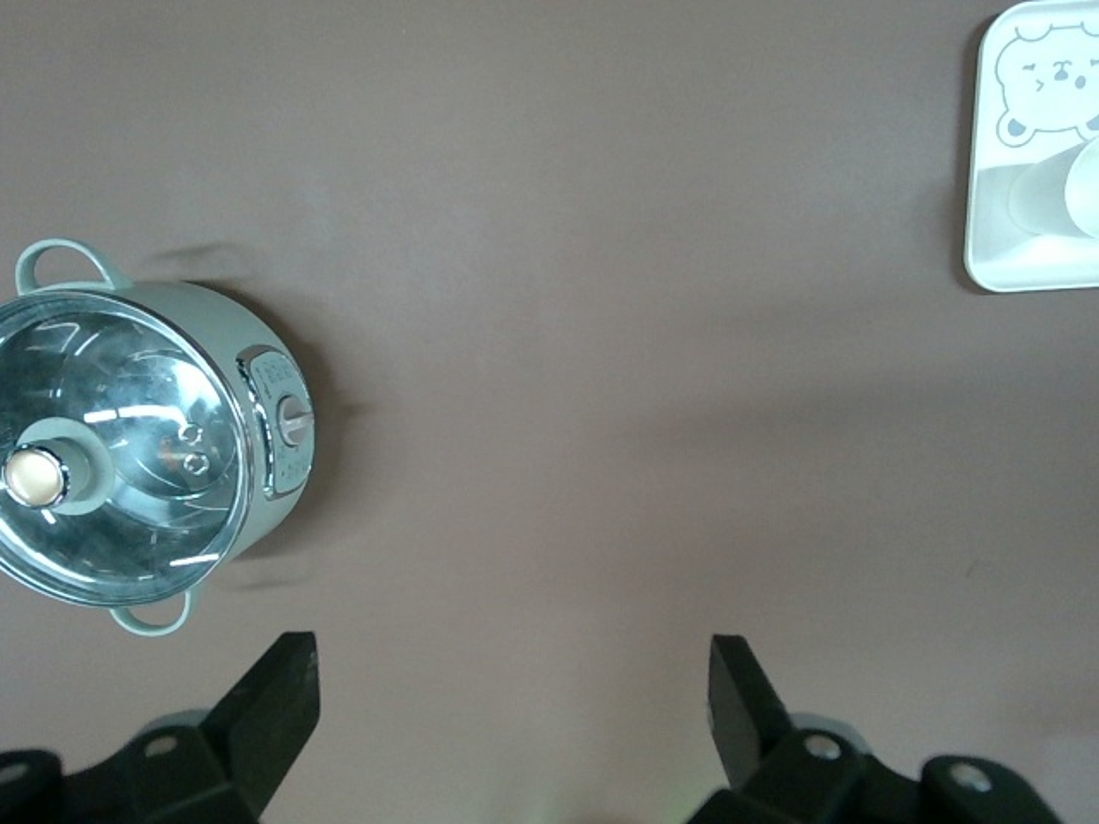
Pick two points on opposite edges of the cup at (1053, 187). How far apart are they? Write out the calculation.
True span ≈ 5.8 cm
Edges: (1053, 157), (1053, 234)
Span in pixels = 234 - 157 = 77 px
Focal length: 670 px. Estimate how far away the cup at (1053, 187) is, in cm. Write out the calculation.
Depth = focal length × true span / span in pixels = 670 × 5.8 / 77 = 50.5 cm
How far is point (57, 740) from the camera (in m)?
0.691
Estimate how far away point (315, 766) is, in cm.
68.6
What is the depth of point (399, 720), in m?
0.671
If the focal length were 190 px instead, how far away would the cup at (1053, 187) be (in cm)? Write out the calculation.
Depth = focal length × true span / span in pixels = 190 × 5.8 / 77 = 14.3 cm
